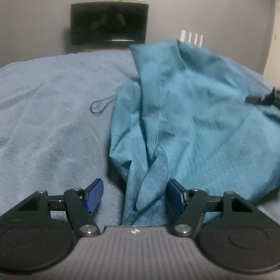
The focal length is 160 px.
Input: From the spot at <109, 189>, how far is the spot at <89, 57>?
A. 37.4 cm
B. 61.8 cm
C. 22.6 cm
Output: B
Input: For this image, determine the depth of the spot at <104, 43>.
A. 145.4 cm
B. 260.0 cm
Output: A
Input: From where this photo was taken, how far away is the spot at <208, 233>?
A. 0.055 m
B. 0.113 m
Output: A
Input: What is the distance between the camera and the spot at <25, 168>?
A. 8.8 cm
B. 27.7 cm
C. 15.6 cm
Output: C
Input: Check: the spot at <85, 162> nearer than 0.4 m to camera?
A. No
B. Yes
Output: B
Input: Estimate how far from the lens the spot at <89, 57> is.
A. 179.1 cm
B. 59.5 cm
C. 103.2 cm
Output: B
